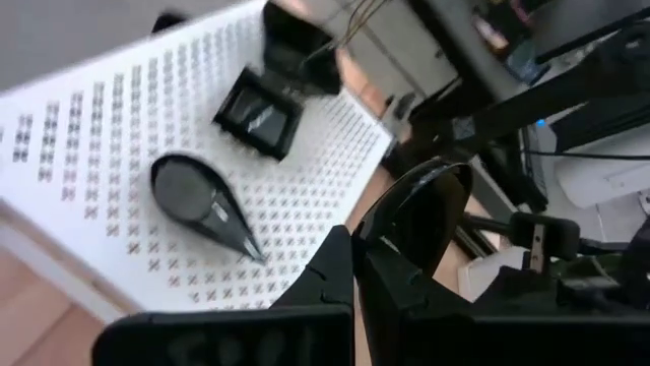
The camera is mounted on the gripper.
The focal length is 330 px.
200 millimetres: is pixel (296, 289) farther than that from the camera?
no
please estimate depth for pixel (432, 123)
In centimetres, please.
58.1 centimetres
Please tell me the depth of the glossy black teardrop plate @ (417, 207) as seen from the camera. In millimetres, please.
121 millimetres
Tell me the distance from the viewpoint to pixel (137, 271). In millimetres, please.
196 millimetres
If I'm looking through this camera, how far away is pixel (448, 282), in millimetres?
625 millimetres
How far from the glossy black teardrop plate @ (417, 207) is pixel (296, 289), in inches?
2.7 inches
